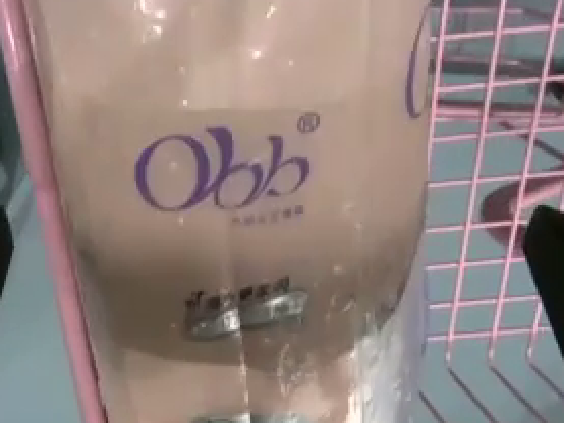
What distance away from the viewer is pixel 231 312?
127 mm

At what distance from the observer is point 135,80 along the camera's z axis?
106 millimetres

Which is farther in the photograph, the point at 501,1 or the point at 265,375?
the point at 501,1

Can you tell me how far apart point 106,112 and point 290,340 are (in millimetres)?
56

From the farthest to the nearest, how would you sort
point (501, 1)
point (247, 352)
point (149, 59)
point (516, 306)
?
point (516, 306), point (501, 1), point (247, 352), point (149, 59)

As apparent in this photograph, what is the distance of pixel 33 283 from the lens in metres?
0.940

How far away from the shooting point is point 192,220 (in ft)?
0.385

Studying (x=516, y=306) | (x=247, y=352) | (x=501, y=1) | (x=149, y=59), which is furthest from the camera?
(x=516, y=306)

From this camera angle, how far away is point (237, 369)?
0.133 meters

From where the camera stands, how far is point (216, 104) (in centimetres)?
10.6

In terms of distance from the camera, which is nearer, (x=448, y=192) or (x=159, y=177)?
(x=159, y=177)

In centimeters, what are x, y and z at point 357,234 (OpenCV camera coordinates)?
(1.3, 0.4, 12.6)

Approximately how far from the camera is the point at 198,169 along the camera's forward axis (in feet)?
0.367

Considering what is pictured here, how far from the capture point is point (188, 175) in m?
0.113

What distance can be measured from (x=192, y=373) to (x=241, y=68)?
0.064 meters

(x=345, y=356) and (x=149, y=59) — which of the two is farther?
(x=345, y=356)

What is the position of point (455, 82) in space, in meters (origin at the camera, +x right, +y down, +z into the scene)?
(0.079, -0.060, 0.327)

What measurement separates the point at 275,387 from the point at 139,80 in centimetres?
6.8

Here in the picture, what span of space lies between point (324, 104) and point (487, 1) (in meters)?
0.233

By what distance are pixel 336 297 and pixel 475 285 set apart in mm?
265

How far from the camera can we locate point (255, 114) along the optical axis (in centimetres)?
10.8

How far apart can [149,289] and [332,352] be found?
0.039 meters

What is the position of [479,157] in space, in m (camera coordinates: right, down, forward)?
(0.094, -0.026, 0.340)
